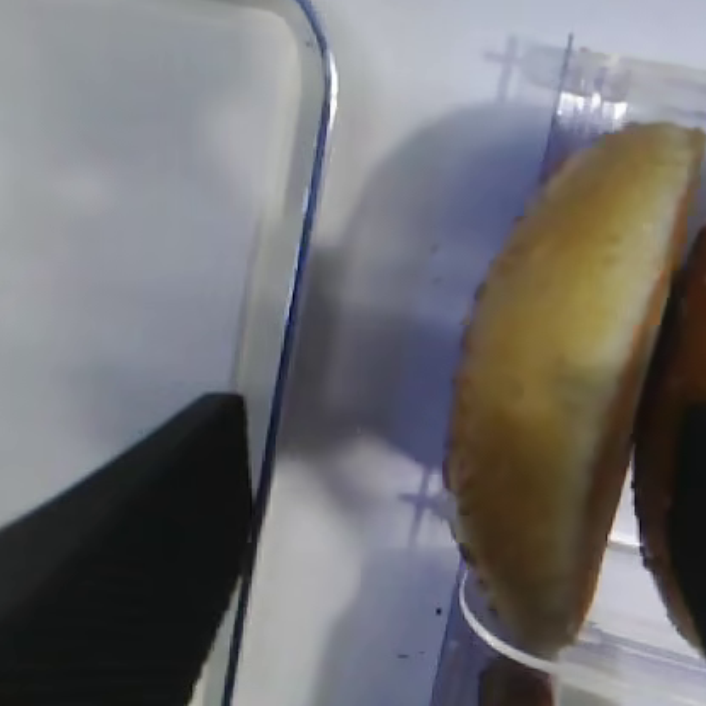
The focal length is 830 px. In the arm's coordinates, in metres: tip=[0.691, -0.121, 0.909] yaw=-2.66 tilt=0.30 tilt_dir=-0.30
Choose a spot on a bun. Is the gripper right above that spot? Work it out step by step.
Bun: at (565, 318)
Where the gripper would land: (471, 442)
Gap right in the image ≈ 0.014 m
Gap up in the image ≈ 0.020 m
Image right, in the arm's axes = (cos(yaw), sin(yaw)) = (cos(-2.66), sin(-2.66)) = (-0.886, -0.463)
Image up, in the arm's axes = (-sin(yaw), cos(yaw)) = (0.463, -0.886)
Move = gap right · image right + gap up · image up = 0.014 · (-0.886, -0.463) + 0.020 · (0.463, -0.886) = (-0.003, -0.024) m
Goal = tip + move = (0.691, -0.121) + (-0.003, -0.024) = (0.688, -0.145) m
Distance to move = √((-0.003)² + (-0.024)²) = 0.024 m
Lined up (within 0.02 m)? 0.024 ≥ 0.02, so no
